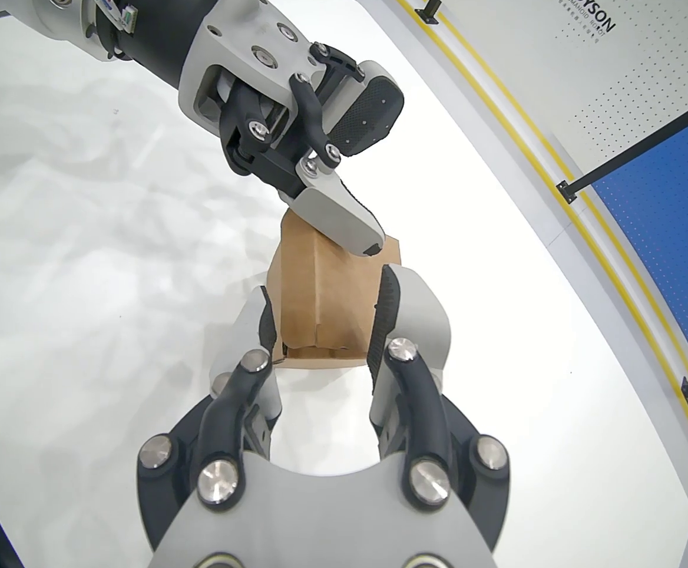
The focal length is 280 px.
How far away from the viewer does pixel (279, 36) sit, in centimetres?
12.4 centimetres
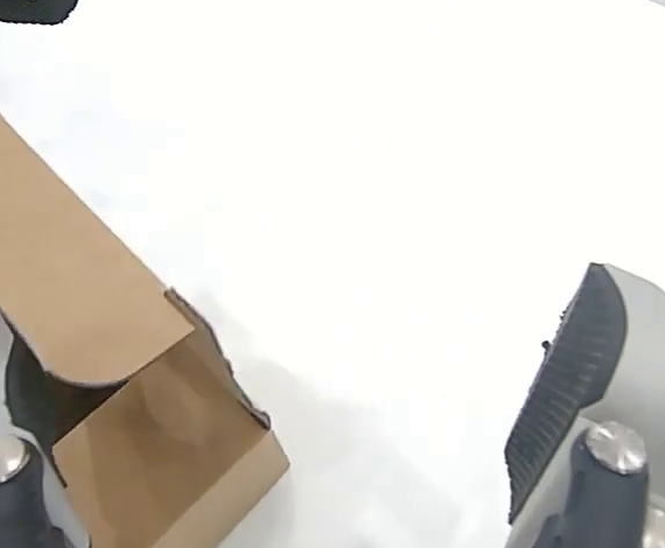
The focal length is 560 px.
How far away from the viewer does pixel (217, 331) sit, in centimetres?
26.4 centimetres
